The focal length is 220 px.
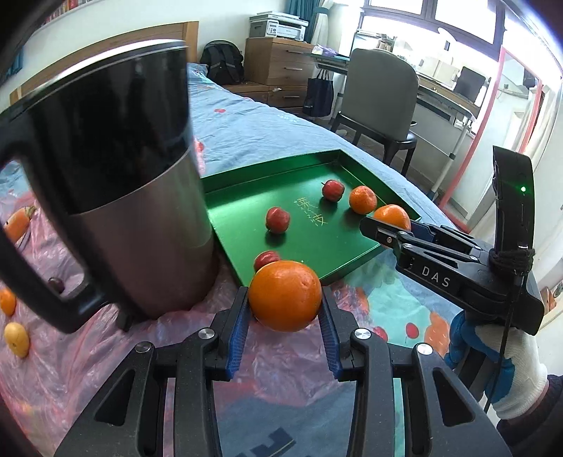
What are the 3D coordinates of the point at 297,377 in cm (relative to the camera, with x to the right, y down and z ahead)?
(1.4, 12.6, 16.5)

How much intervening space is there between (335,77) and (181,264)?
2.014m

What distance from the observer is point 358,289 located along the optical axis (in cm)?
24.3

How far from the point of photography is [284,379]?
0.531ft

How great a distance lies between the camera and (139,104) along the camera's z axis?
0.243 ft

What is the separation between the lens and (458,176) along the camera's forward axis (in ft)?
3.521

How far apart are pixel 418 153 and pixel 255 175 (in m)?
1.561

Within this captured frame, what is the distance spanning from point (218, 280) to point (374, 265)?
202 mm

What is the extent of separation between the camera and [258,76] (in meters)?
1.376

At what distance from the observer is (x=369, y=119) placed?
949mm

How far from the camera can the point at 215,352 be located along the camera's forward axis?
6.9cm

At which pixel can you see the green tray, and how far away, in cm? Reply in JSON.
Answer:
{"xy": [274, 165], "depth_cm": 35.9}

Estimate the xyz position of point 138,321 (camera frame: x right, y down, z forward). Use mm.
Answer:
(-152, 89, 178)

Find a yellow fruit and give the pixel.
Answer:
(15,339)

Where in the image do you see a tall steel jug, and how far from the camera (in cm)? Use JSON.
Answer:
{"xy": [140, 210], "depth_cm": 11.1}

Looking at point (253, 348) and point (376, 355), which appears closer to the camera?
point (376, 355)

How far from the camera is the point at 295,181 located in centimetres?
36.7

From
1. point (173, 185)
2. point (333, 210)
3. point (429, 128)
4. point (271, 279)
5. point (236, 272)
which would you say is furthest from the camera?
point (429, 128)

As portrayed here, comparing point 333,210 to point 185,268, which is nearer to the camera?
point 185,268

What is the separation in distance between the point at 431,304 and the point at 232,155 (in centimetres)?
42.4
